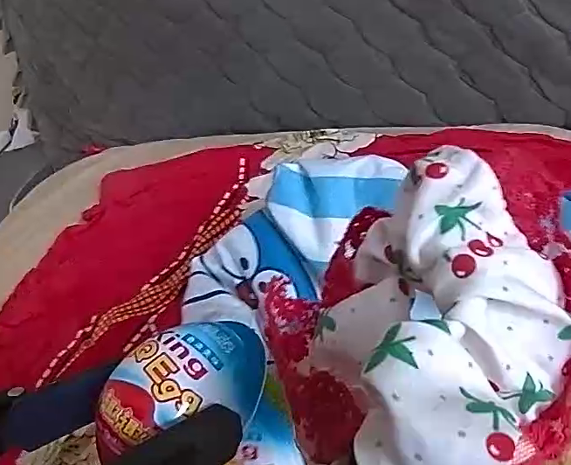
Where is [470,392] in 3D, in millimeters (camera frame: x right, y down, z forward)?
(32, 28, 86)

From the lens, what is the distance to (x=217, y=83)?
59.0cm

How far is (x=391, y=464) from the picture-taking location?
0.082m

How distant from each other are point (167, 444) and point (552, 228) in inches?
4.57

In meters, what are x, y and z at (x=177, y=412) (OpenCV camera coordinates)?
(-0.034, 0.052, 0.153)

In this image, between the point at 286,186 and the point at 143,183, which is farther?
the point at 143,183

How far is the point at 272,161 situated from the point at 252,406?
0.332 meters

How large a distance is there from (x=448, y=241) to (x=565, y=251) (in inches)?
1.20

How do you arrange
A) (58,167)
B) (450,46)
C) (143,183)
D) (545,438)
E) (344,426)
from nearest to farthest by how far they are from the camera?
(545,438)
(344,426)
(450,46)
(143,183)
(58,167)

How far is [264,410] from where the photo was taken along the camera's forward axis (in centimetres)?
20.3

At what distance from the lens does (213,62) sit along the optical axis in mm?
579

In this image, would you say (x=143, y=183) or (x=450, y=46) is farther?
(x=143, y=183)

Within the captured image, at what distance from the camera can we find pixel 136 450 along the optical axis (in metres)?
0.133

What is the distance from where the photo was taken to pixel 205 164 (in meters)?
0.496

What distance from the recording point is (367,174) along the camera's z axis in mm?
280

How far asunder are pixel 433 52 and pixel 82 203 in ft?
1.266

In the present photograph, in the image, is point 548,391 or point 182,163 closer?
point 548,391

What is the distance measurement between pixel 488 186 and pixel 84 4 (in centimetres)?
64.5

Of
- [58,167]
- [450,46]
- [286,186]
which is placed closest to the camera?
[286,186]

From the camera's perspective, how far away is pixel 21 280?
1.562 feet

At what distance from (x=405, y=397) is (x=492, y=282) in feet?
0.116

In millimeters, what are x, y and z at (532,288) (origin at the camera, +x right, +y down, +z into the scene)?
(53, 11, 106)

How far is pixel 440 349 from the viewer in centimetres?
9.2
